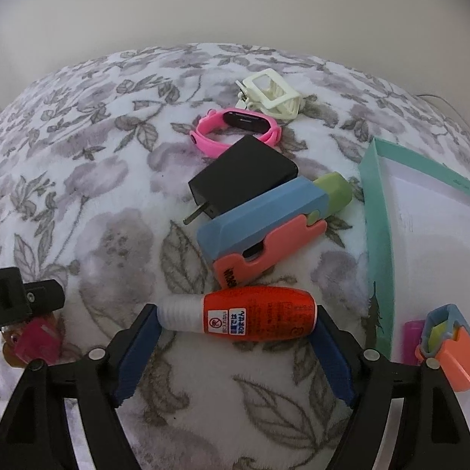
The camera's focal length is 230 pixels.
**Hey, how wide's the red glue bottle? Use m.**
0.025 meters

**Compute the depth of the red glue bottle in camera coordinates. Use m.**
0.099 meters

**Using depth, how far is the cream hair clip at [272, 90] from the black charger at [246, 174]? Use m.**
0.120 meters

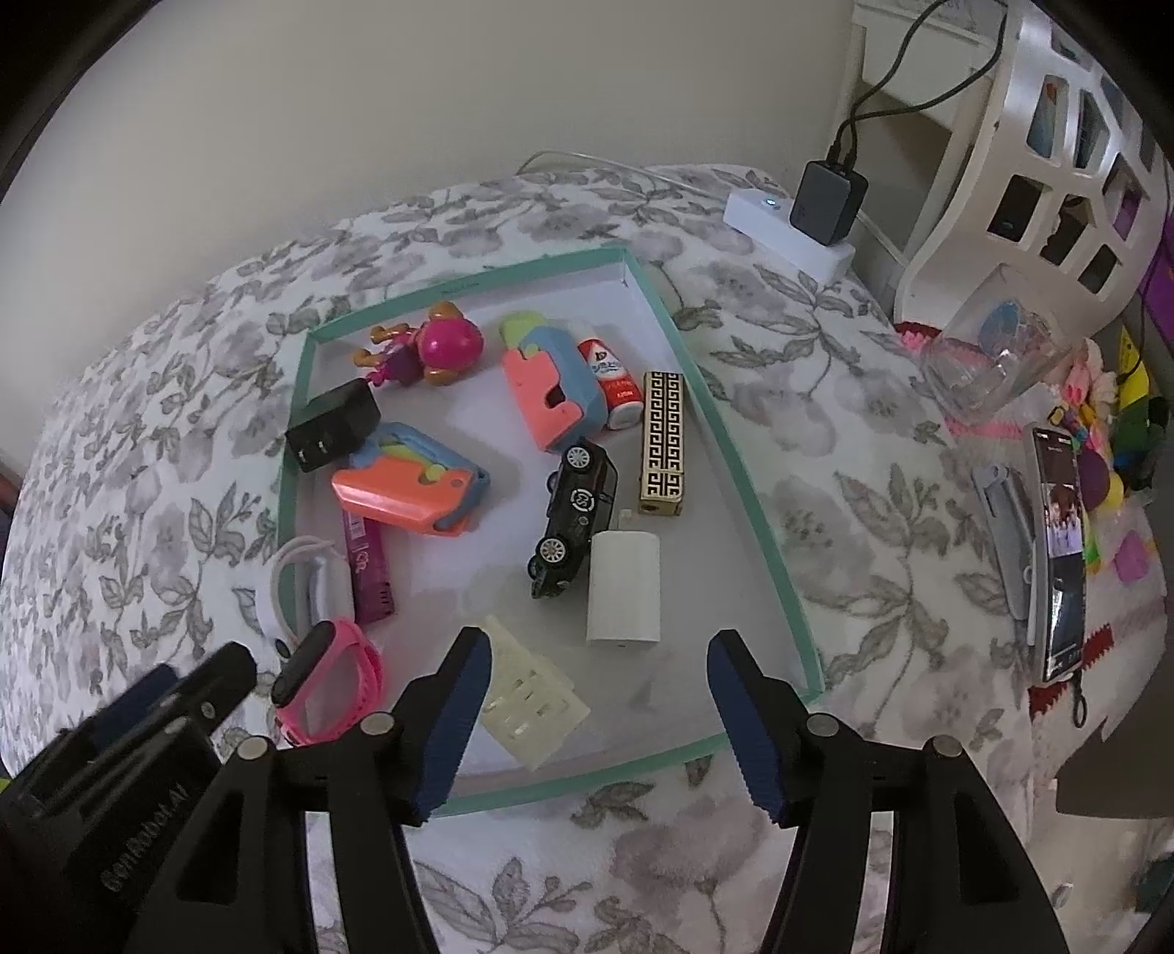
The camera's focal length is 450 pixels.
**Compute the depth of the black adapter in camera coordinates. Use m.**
0.245 meters

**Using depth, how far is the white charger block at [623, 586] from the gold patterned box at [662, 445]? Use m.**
0.083 meters

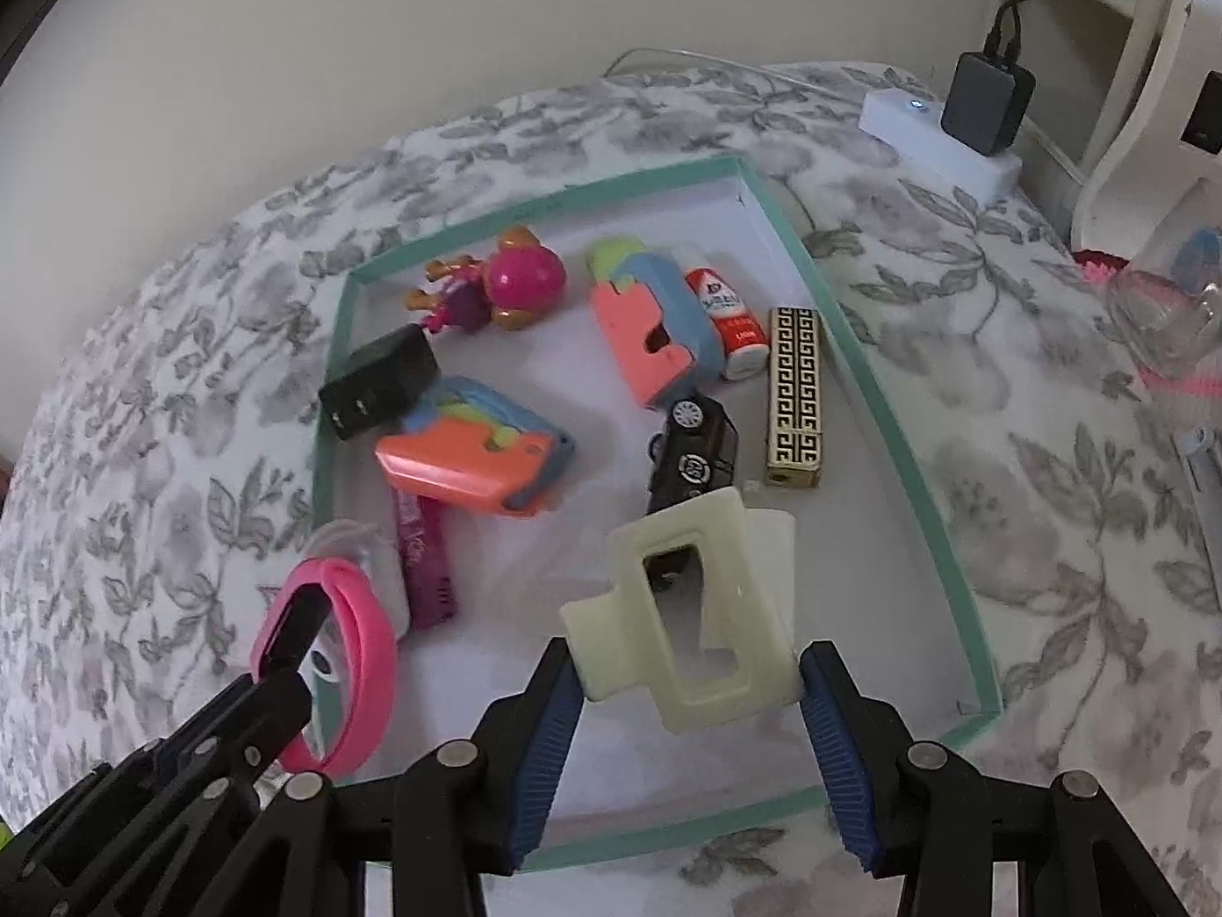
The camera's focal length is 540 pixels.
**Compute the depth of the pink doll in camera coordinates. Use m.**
0.219 meters

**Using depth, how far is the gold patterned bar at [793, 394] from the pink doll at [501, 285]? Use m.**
0.138 meters

